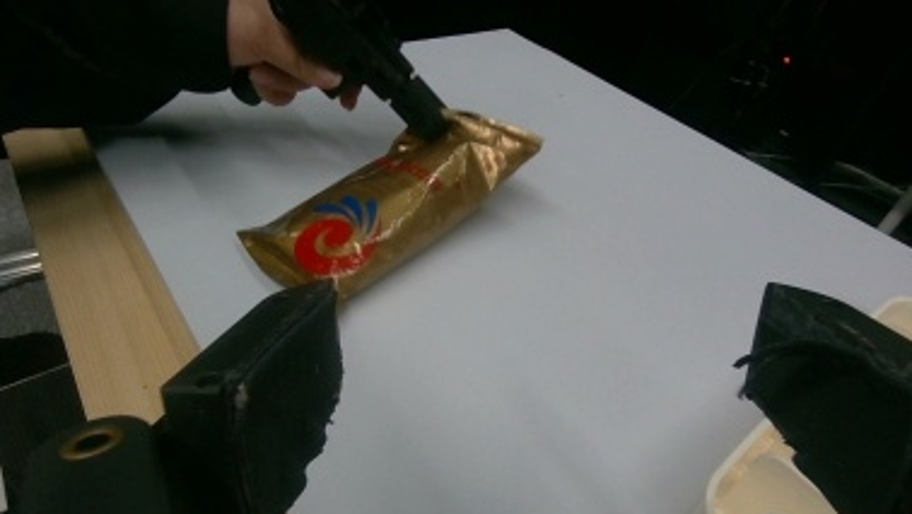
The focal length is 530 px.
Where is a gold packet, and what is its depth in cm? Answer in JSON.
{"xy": [341, 240], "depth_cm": 29.7}
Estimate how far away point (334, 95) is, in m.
0.352
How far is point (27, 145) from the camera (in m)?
0.406
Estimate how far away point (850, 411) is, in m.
0.073
